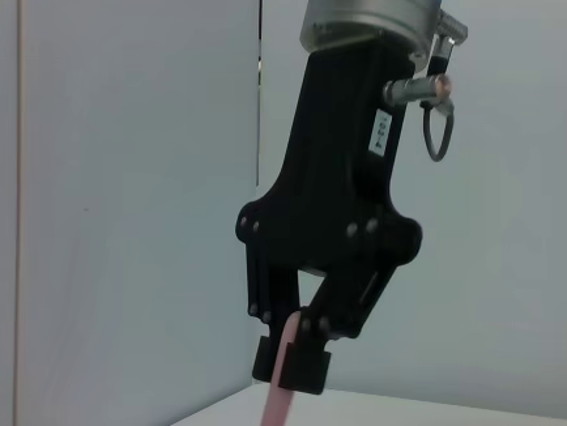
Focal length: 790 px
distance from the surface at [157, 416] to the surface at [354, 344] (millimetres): 271
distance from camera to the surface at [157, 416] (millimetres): 761
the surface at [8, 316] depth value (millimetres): 571
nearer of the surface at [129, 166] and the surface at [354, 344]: surface at [129, 166]
